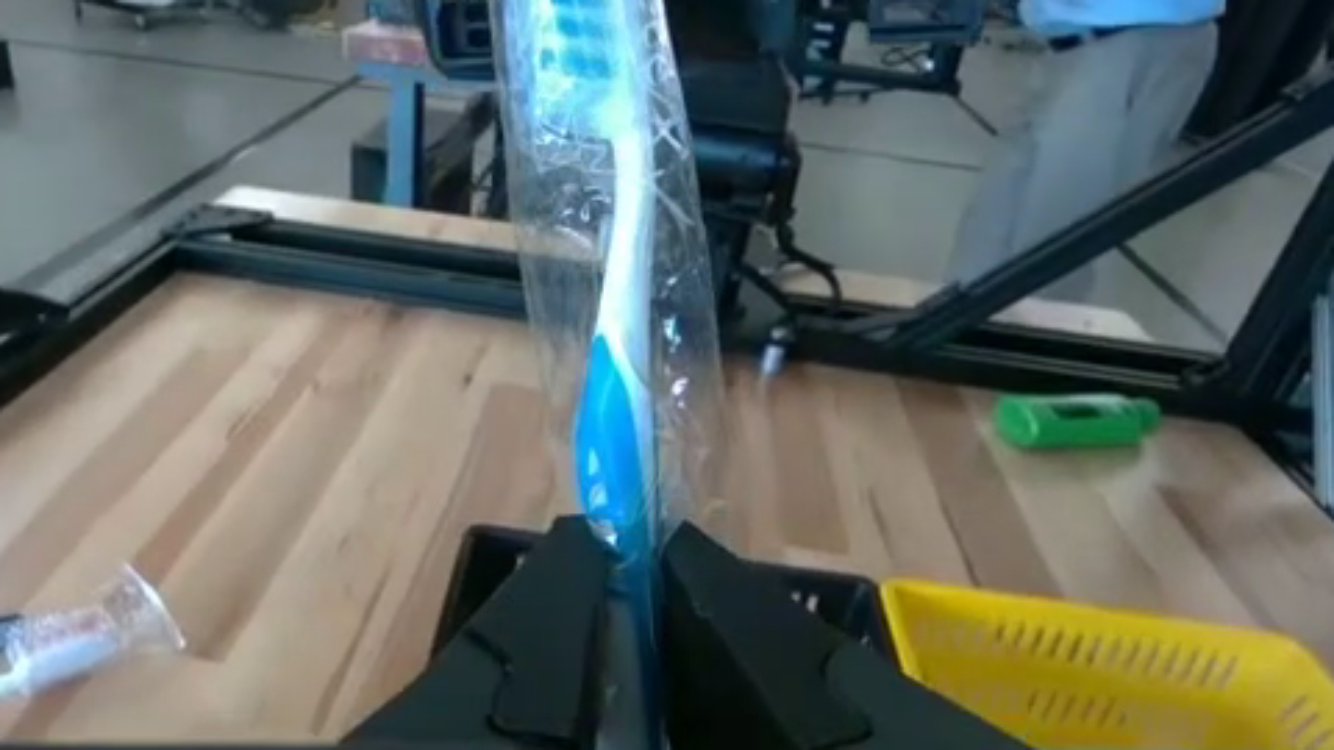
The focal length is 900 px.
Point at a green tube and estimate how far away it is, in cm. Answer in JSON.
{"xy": [1088, 418], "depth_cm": 53.7}
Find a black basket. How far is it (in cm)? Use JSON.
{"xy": [843, 595], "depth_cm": 33.5}
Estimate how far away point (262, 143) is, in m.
3.82
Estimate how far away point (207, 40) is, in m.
5.08
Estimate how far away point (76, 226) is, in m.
2.91
